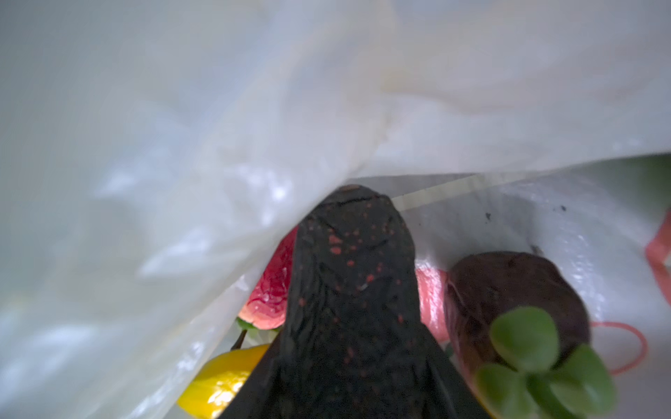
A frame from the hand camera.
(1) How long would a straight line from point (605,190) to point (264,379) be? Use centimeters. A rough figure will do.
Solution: 17 cm
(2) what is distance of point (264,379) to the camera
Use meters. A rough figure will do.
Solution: 0.07 m
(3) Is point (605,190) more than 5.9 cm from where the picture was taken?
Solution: Yes
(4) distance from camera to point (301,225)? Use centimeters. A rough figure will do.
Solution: 8 cm
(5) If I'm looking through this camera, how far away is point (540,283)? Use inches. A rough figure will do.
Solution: 4 in
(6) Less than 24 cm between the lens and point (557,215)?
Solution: Yes
